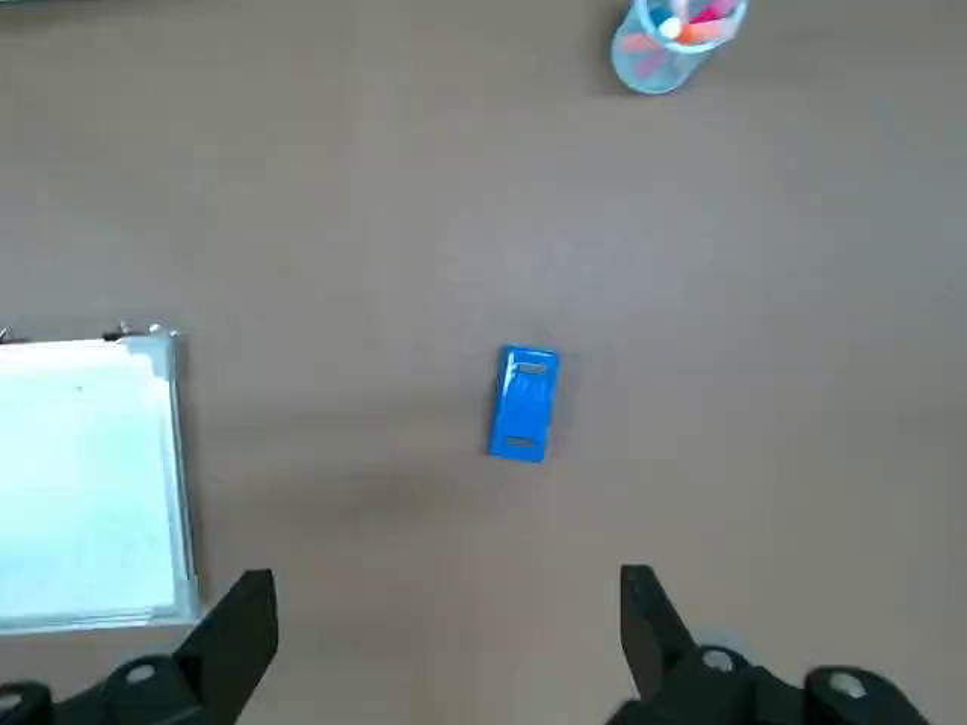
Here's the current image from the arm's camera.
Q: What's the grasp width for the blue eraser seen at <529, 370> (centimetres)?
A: 5.2
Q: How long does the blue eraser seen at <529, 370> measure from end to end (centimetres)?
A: 10.9
